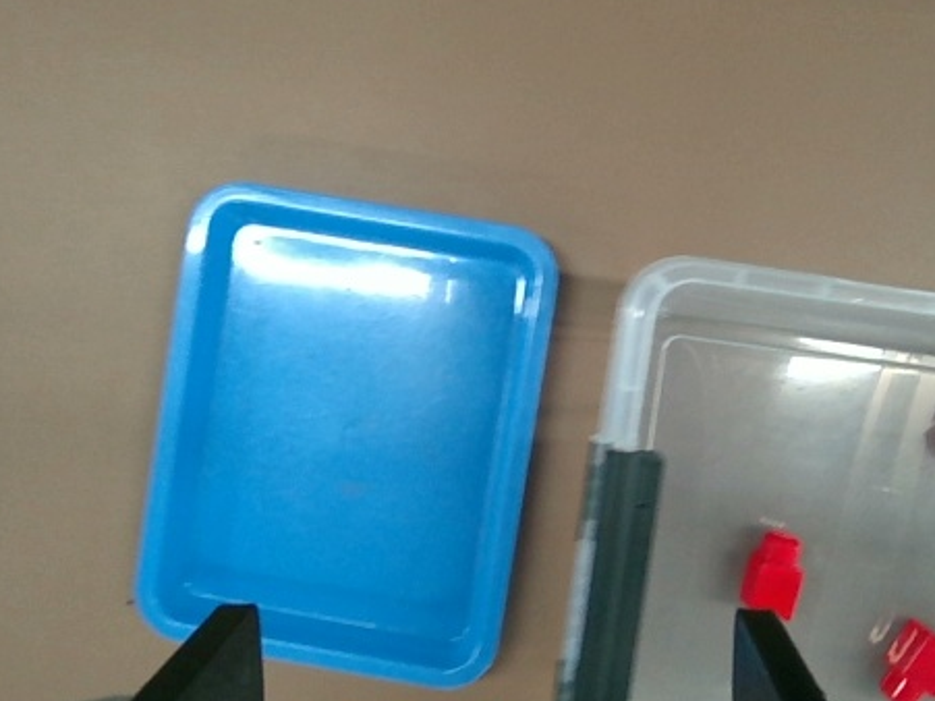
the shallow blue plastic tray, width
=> 26.3cm.
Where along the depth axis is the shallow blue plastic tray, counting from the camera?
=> 59.1cm.
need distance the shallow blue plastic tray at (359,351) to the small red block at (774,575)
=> 33.5cm.
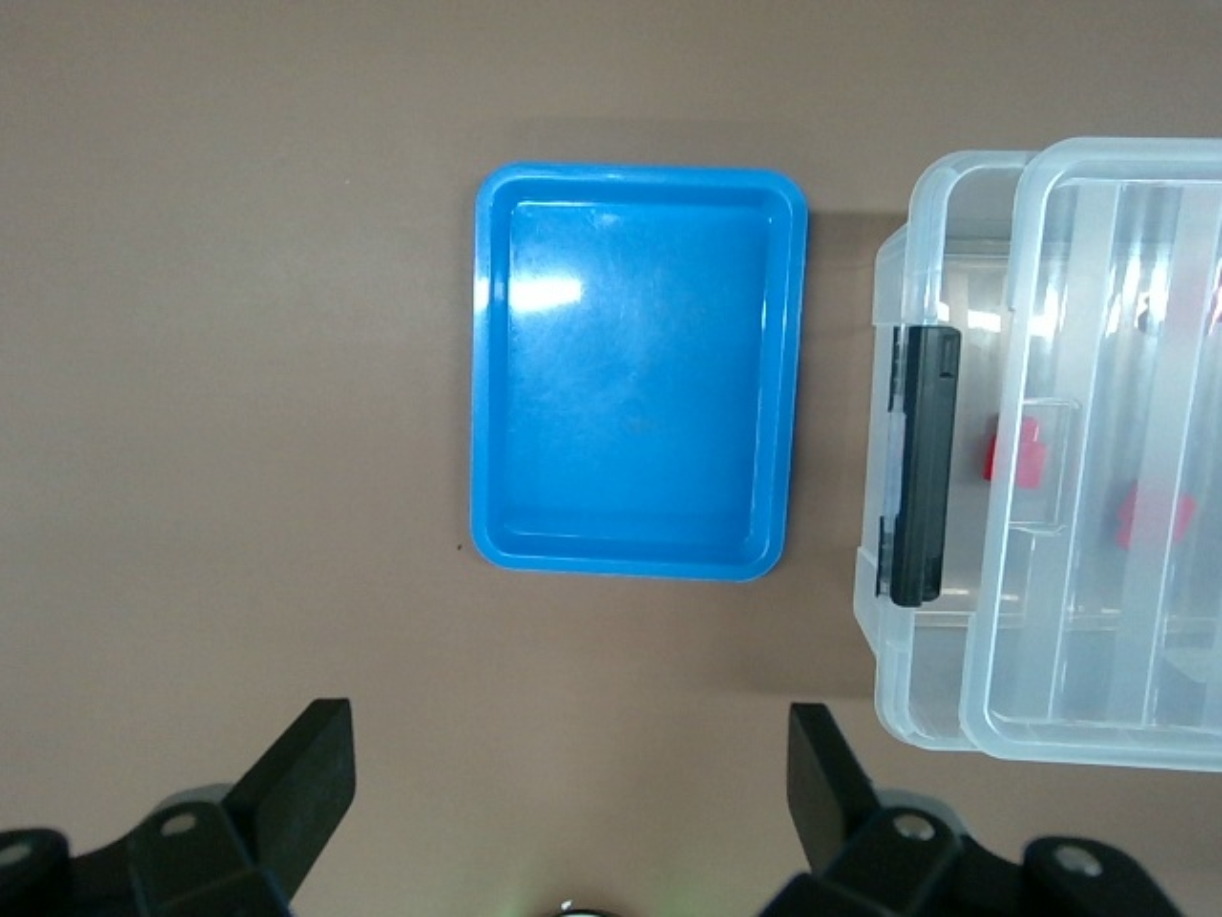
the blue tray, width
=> 26.3cm.
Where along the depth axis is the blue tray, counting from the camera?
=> 61.9cm.
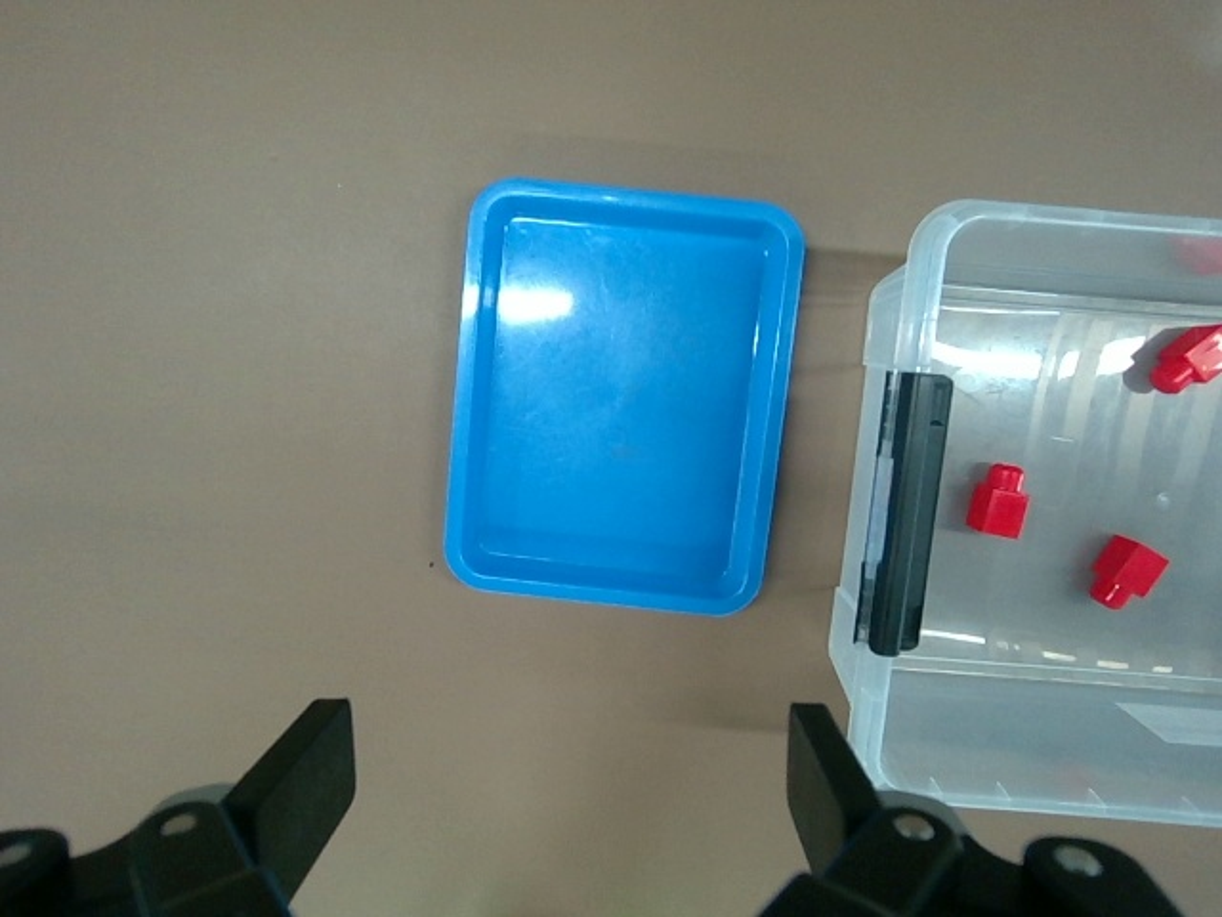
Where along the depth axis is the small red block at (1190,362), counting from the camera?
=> 56.8cm.
